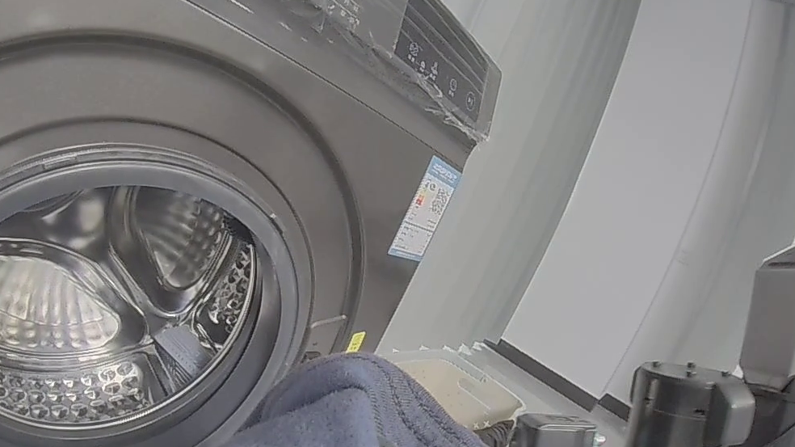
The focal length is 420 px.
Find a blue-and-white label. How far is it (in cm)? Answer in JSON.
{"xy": [440, 179], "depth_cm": 44.3}
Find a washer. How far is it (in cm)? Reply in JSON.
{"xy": [128, 124], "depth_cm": 23.8}
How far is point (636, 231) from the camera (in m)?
2.07
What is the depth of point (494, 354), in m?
2.36
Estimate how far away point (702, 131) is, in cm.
190.1
